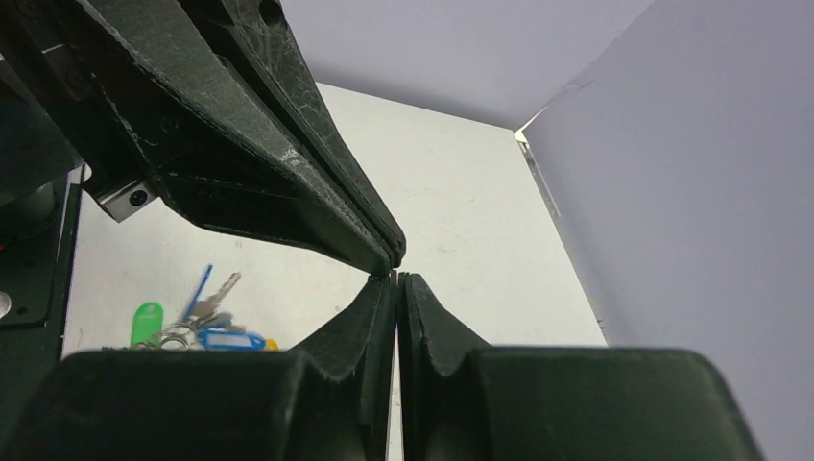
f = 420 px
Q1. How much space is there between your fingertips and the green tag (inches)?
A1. About 12.3 inches

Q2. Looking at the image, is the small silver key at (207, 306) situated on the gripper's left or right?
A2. Left

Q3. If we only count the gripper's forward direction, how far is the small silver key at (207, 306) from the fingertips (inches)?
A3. About 4.5 inches

